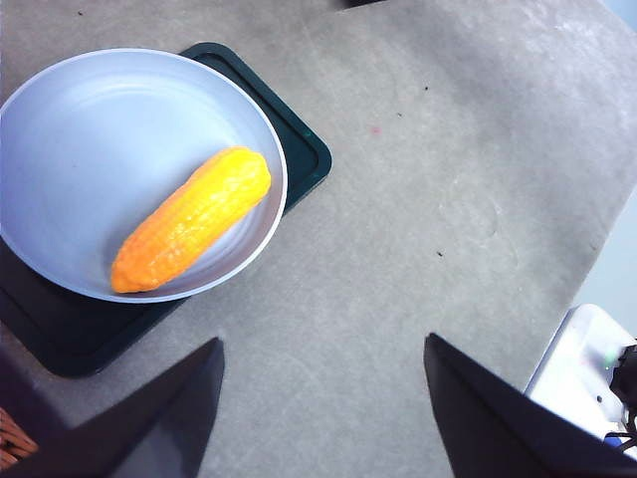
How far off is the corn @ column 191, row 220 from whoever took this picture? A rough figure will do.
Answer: It's roughly 12 in from the lens.
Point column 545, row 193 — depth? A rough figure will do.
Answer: It's 19 in away.
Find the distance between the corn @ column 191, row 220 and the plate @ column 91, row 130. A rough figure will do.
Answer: It's about 5 in.
